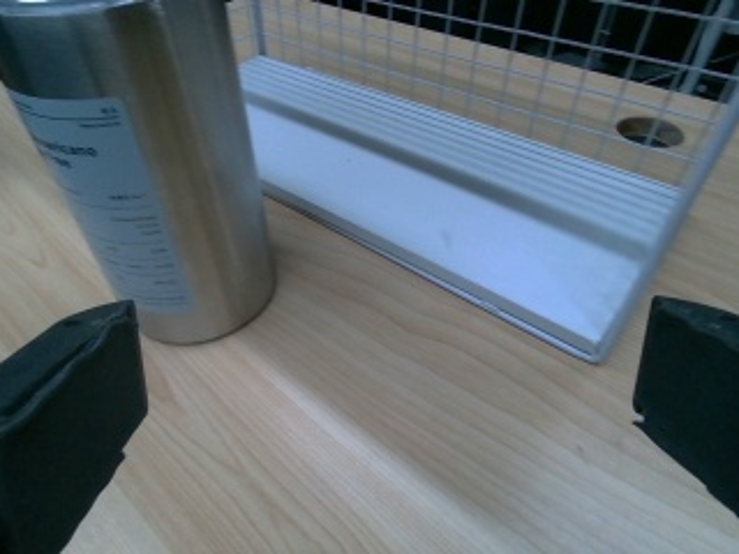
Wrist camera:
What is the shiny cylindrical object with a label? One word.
Can
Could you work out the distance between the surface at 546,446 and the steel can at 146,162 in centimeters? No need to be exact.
20 centimetres
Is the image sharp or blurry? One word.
Blurry
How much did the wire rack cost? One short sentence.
The photo doesn't show what the rack cost.
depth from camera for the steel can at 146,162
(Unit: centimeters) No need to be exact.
19 centimetres
